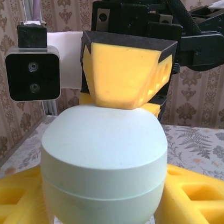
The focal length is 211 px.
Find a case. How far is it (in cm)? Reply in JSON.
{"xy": [103, 164], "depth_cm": 5.2}
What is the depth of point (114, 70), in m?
0.094
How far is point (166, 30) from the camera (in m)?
0.139
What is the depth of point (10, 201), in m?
0.068
